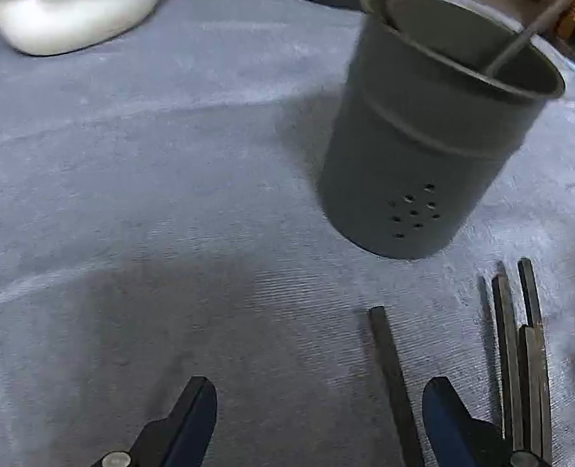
Need depth of pixel (323, 232) from the camera. No need to be exact.
Answer: 204 millimetres
depth of pixel (388, 244)
No need to be exact.
Answer: 189 millimetres
What depth would a depth sensor at the camera report for pixel (501, 96)? No need to be exact.
Answer: 112 millimetres
